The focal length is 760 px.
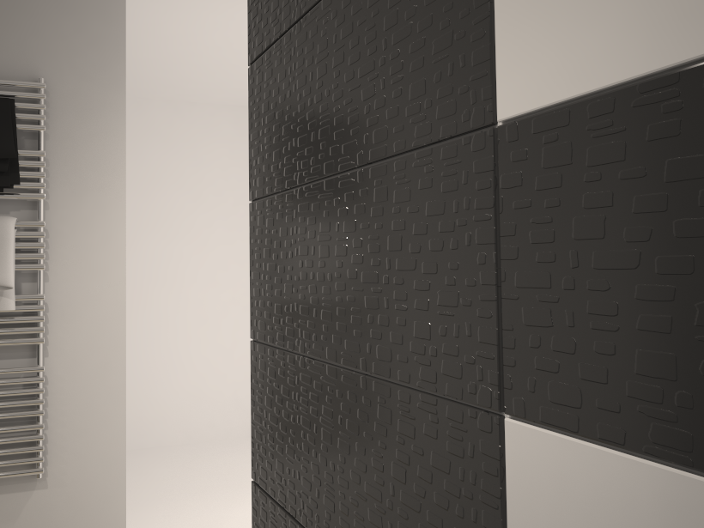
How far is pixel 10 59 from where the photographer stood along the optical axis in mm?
2450

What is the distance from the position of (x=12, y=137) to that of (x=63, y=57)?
0.36 m

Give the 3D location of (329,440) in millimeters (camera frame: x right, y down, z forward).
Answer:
(-34, 263, 1154)

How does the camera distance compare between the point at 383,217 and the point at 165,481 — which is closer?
the point at 383,217

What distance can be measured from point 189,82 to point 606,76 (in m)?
4.80

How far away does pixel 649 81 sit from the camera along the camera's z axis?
551mm

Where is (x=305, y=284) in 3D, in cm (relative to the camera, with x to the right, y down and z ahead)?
(-8, 3, 125)

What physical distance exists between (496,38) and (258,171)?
32.5 inches

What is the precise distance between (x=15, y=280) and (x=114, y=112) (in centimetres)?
64

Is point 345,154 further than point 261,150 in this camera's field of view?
No

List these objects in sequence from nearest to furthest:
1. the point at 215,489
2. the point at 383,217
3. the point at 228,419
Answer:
1. the point at 383,217
2. the point at 215,489
3. the point at 228,419

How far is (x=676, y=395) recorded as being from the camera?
54 cm

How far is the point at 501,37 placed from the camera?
0.72 m

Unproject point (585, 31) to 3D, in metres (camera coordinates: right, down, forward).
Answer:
(0.19, -0.19, 0.61)

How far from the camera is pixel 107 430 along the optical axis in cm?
256

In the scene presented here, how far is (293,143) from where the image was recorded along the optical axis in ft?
4.25

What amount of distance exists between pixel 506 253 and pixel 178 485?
423 centimetres

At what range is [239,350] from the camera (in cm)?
581

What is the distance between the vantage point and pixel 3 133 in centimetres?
233

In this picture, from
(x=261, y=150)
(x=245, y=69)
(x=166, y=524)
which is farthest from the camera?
(x=245, y=69)

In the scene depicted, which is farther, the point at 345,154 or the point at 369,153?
the point at 345,154

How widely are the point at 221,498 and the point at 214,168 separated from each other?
250 centimetres

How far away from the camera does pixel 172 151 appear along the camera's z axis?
562 cm
